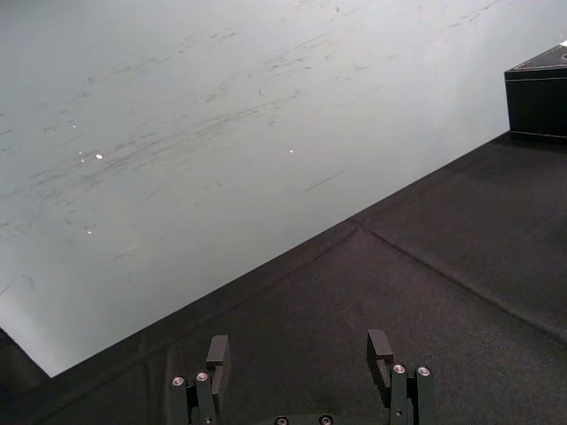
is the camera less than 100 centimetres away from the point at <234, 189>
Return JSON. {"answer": true}
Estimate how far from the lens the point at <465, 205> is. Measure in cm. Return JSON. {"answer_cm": 47.8}
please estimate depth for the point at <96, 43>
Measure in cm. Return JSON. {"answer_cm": 56.0}
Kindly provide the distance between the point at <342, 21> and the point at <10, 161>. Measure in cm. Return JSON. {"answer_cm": 61.2}
